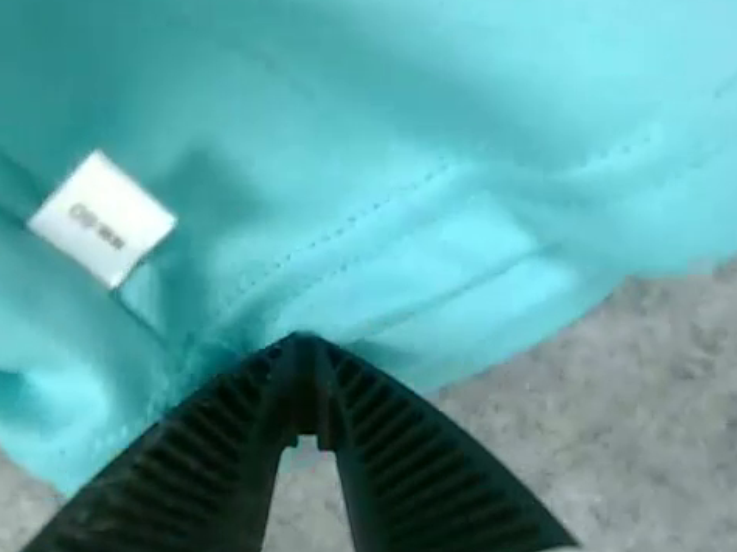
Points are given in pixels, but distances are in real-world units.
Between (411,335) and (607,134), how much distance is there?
4.9 cm

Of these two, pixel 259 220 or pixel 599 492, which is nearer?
pixel 259 220

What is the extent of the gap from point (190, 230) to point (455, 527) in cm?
7.1

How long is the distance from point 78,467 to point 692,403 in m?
0.126

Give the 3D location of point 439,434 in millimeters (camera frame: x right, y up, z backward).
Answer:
(10, -23, -104)

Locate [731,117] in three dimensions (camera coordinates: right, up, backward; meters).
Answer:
(0.056, 0.025, -0.111)

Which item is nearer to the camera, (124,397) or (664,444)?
(124,397)

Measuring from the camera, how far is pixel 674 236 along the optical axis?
12.1 cm

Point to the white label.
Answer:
(103, 219)

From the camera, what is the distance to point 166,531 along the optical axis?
87 millimetres

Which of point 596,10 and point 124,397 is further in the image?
point 124,397

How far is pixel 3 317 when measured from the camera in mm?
123

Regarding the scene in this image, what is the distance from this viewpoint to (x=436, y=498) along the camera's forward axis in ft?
0.305

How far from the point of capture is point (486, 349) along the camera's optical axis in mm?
134

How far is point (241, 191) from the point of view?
12.6 cm

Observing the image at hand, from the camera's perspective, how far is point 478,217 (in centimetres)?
12.2

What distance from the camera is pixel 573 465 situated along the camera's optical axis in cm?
15.9

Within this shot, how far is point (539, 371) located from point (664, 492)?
0.045m
